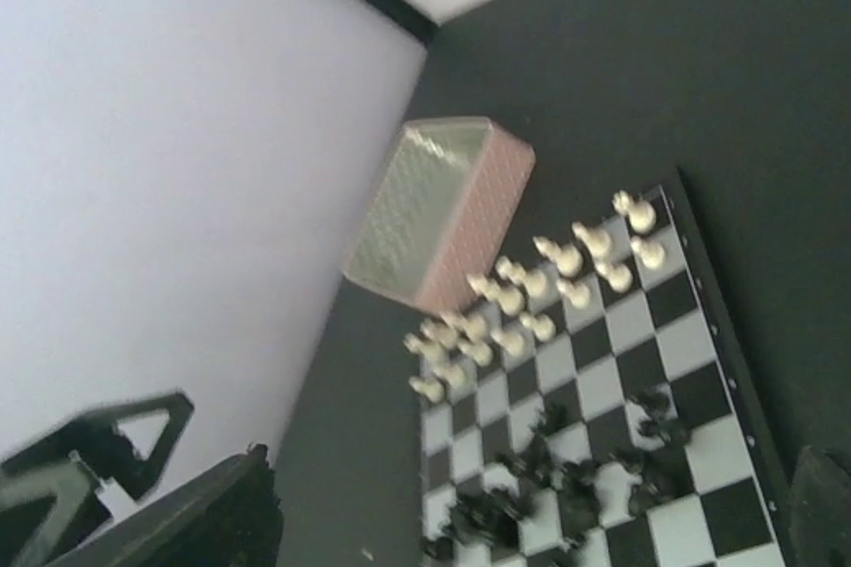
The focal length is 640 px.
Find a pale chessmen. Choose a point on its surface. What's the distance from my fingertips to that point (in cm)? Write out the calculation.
Where the fingertips would meet: at (535, 485), depth ≈ 9.6 cm
Pale chessmen: at (641, 215), depth ≈ 41.8 cm
Ahead = object depth - fingertip depth = 41.8 - 9.6 = 32.2 cm
Right of the fingertips ≈ 7.9 cm
Down from the fingertips ≈ -6.4 cm
Straight-line distance = √(ahead² + right² + down²) = √(32.2² + 7.9² + (-6.4)²) = 33.8 cm
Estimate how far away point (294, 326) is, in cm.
82.3
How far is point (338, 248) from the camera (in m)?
0.857
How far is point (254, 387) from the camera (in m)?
0.793
